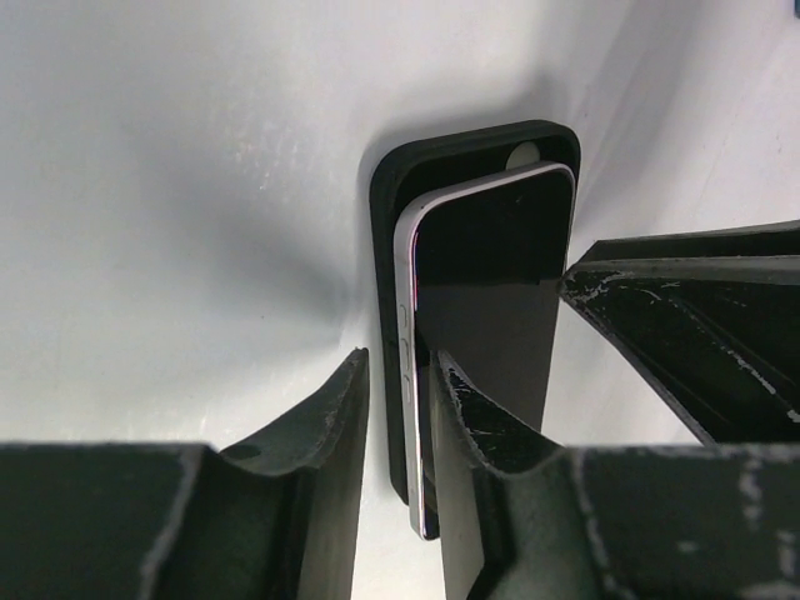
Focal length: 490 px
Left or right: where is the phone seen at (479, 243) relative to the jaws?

Right

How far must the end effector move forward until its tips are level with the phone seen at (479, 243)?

3.0 cm

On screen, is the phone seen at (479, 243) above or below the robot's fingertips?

Above

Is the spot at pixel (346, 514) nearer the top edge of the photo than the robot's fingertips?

No

